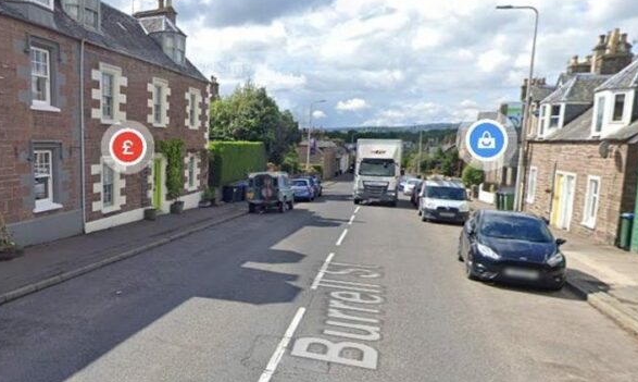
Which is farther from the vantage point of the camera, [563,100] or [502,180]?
[502,180]

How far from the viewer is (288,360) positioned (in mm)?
5717

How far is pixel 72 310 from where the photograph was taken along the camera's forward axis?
24.0 feet

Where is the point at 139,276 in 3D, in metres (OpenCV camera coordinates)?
(-3.86, 1.84, 9.51)

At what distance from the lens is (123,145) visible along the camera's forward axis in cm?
1645

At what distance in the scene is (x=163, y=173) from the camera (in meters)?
19.2

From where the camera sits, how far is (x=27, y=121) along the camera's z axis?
11.7 meters

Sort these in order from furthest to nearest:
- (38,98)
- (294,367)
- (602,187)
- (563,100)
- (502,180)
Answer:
(502,180)
(563,100)
(602,187)
(38,98)
(294,367)

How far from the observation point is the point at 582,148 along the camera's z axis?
18051mm

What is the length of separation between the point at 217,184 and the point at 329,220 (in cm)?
997

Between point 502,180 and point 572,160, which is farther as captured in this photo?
point 502,180

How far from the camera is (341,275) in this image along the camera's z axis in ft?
33.3

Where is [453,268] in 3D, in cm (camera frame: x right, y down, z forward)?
(343, 197, 1151)

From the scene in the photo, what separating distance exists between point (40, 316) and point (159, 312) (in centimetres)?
183

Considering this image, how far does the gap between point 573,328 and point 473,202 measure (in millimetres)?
26625

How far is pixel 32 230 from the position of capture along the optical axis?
38.9 ft

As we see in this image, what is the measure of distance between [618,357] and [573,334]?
0.82 m

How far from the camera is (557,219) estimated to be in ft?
66.3

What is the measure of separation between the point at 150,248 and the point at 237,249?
2.42 m

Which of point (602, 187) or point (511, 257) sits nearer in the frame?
point (511, 257)

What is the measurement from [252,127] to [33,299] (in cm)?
2942

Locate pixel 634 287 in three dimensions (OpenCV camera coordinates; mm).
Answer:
(6948, 2134, 10053)

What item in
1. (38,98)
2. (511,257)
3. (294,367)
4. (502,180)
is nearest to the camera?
(294,367)
